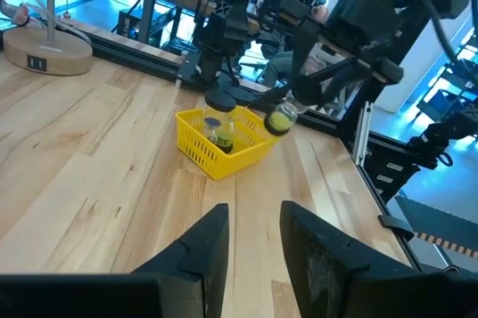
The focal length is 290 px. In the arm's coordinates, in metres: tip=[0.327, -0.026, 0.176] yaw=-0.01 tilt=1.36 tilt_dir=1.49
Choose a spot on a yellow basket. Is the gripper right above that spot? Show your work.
Yellow basket: pixel (248, 150)
Going straight down, the gripper lands: below the image
Error right in the image ≈ 0.054 m
Error up in the image ≈ 0.275 m
Image right, in the arm's axes = (cos(yaw), sin(yaw)) = (cos(-0.01), sin(-0.01)) = (1.000, -0.010)
Image up, in the arm's axes = (-sin(yaw), cos(yaw)) = (0.010, 1.000)
Move = error right × image right + error up × image up = 0.054 × (1.000, -0.010) + 0.275 × (0.010, 1.000) = (0.057, 0.274) m
Goal = tip + move = (0.327, -0.026) + (0.057, 0.274) = (0.384, 0.248) m
Length of the move = √(0.057² + 0.274²) = 0.280 m
Lined up (within 0.02 m)? 0.280 ≥ 0.02, so no
